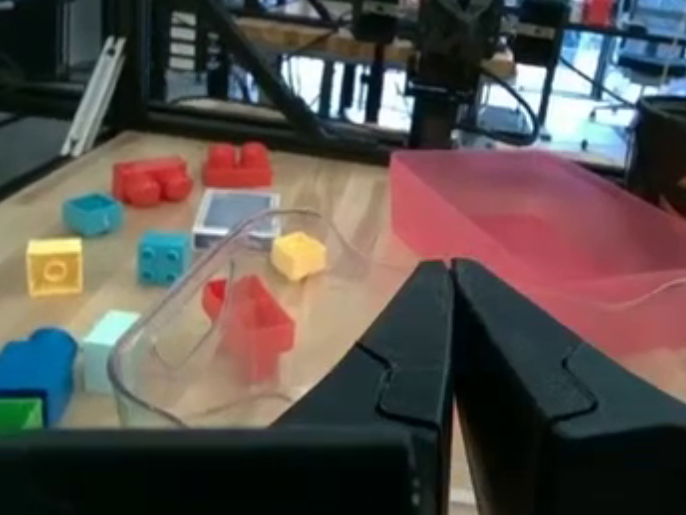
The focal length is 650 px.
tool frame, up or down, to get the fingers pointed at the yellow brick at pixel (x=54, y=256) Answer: Down.
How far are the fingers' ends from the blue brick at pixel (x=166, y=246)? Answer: Around 14.9 in.
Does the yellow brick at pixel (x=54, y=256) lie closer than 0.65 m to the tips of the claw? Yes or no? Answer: Yes.
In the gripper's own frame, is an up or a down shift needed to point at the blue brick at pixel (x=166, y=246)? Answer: Down.
